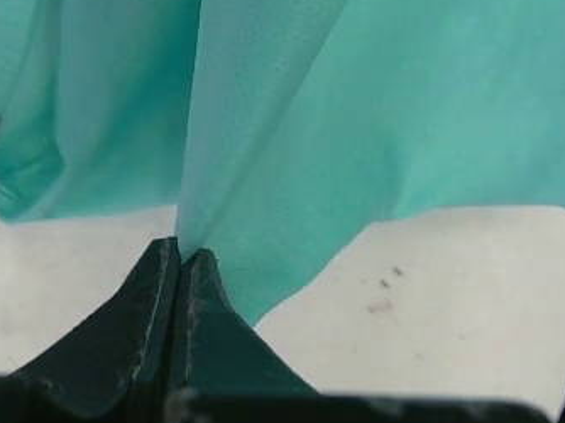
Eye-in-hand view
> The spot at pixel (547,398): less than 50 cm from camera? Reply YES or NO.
YES
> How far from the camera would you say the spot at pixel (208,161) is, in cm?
14.9
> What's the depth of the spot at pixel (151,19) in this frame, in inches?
7.9
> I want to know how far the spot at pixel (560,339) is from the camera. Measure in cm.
33.4
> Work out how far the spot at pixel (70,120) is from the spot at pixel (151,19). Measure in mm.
41
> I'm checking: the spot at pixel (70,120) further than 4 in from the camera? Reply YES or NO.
YES
